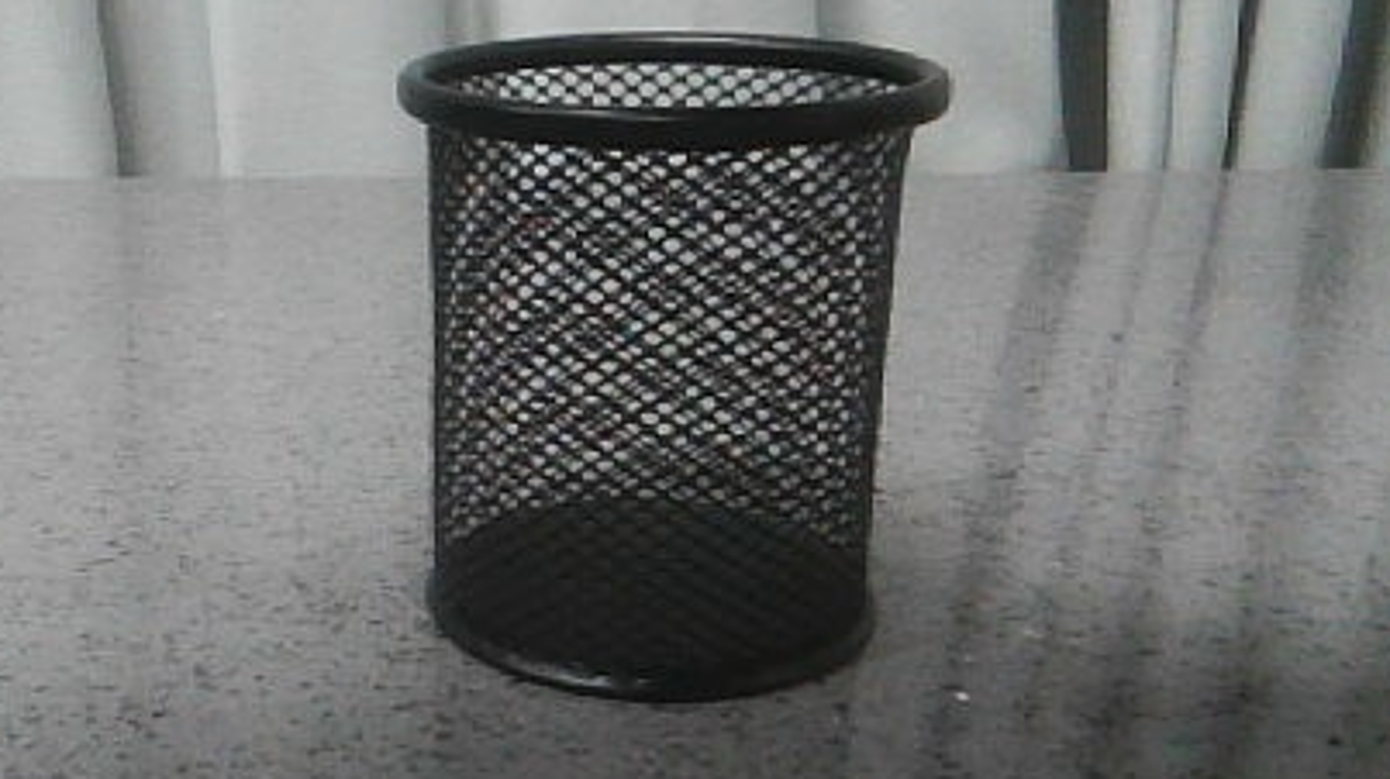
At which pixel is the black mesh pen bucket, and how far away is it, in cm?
(667, 284), 25.3 cm
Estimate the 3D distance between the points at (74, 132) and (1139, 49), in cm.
42.0
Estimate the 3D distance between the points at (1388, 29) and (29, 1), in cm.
55.3
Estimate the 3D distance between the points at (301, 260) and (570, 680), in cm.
43.5
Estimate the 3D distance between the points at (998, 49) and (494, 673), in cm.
50.8
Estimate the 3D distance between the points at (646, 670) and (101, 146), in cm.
47.0
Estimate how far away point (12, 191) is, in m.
0.672
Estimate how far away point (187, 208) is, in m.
0.717
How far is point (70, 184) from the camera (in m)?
0.672
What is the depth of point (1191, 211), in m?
0.689
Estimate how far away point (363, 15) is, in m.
0.649
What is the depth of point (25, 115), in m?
0.660
